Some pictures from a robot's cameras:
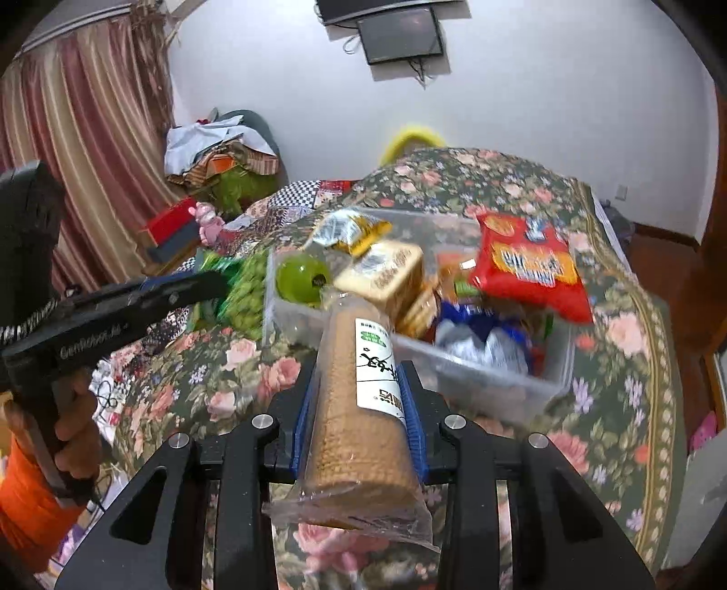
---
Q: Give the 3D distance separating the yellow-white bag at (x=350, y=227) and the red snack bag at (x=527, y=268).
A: Approximately 155 mm
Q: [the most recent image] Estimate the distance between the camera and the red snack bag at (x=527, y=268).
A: Approximately 155 mm
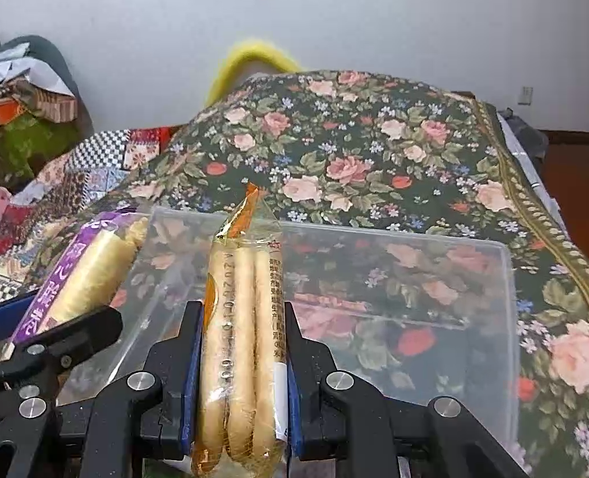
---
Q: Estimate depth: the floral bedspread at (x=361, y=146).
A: Approximately 520 mm
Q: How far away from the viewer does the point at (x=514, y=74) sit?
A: Approximately 1278 mm
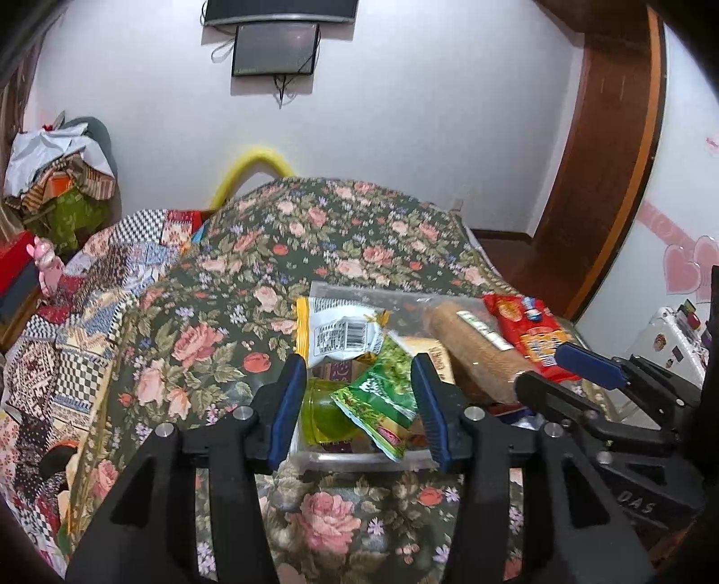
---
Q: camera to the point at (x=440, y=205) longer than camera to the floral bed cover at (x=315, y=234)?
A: Yes
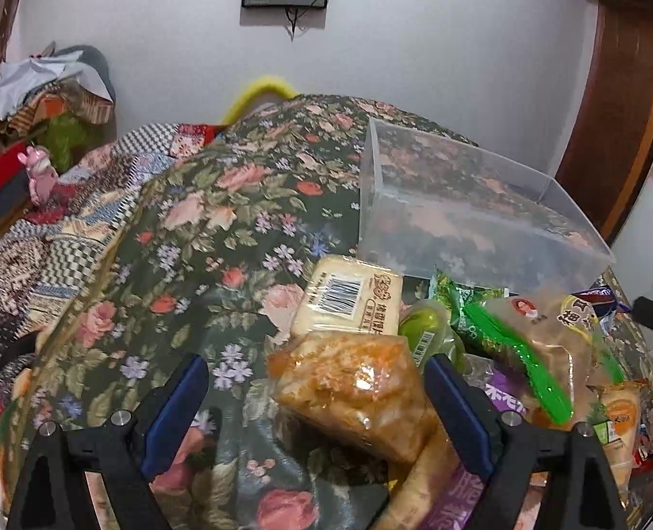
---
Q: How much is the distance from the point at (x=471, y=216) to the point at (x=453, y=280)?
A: Approximately 67 mm
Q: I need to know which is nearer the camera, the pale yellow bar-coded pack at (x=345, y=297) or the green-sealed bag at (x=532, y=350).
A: The green-sealed bag
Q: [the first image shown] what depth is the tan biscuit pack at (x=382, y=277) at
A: Approximately 221 mm
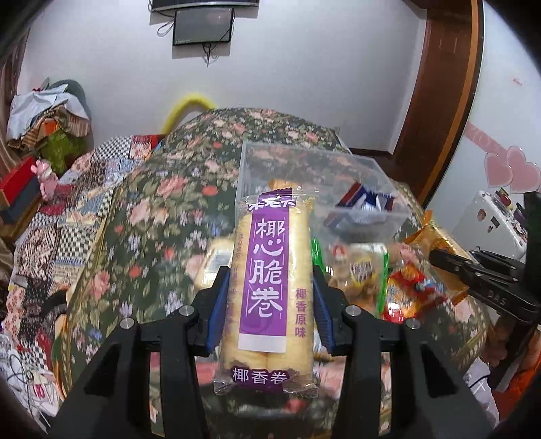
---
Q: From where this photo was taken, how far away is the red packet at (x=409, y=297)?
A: Approximately 206 mm
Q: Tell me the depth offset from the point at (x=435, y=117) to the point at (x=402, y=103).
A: Approximately 355 mm
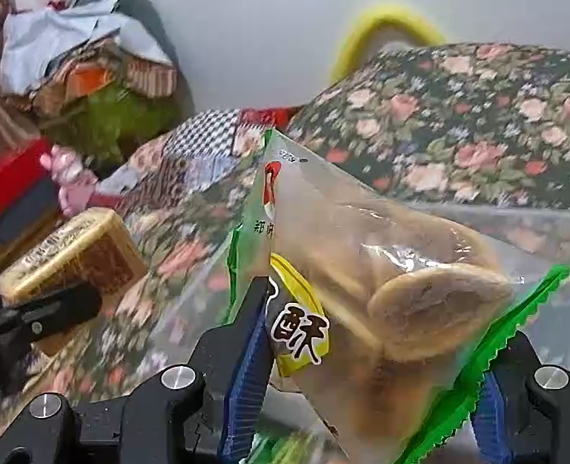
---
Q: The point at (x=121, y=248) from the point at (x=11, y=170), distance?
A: Approximately 1126 mm
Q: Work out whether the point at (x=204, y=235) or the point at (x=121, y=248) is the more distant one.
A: The point at (x=204, y=235)
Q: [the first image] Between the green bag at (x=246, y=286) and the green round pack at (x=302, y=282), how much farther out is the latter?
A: Approximately 88 mm
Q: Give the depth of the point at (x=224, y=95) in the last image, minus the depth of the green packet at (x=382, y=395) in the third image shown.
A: 1702 mm
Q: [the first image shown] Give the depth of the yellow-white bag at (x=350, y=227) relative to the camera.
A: Approximately 249 mm
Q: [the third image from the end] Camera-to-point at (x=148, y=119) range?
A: Approximately 1254 mm
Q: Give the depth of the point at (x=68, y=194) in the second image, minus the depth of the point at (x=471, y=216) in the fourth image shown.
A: 715 mm
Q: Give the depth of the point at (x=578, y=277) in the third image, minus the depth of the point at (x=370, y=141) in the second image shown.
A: 1007 mm
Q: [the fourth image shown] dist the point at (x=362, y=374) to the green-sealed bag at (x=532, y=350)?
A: Approximately 85 mm
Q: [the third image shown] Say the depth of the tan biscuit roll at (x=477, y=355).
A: Approximately 186 mm
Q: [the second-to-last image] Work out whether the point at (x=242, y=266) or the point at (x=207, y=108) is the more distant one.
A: The point at (x=207, y=108)
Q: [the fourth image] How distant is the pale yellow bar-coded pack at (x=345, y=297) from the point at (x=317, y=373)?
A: Approximately 67 mm
